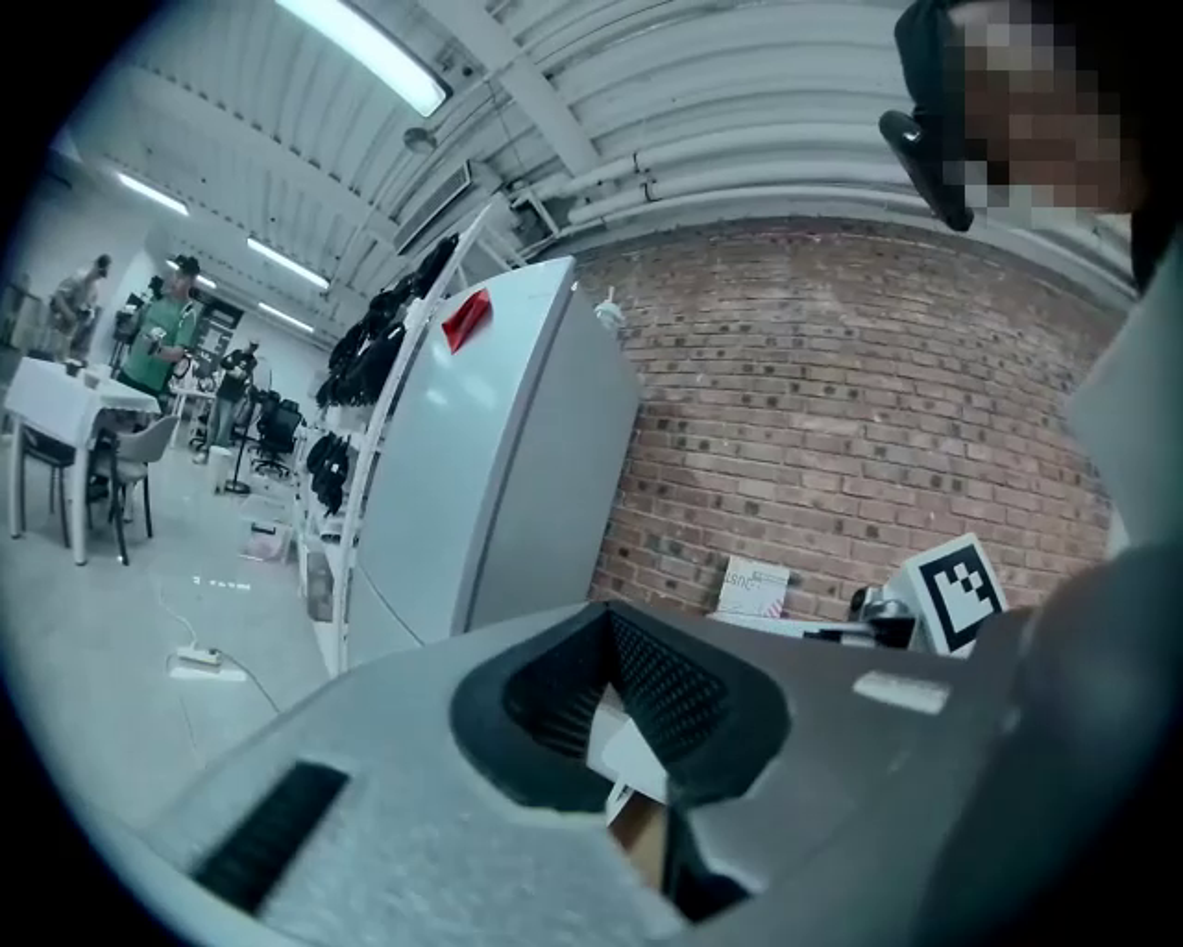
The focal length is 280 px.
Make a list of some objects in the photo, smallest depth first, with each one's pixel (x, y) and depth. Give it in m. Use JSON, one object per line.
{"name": "white refrigerator", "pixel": [494, 483], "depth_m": 0.475}
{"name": "red cloth", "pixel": [457, 328], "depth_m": 0.618}
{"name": "white printed box", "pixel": [749, 587], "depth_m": 0.691}

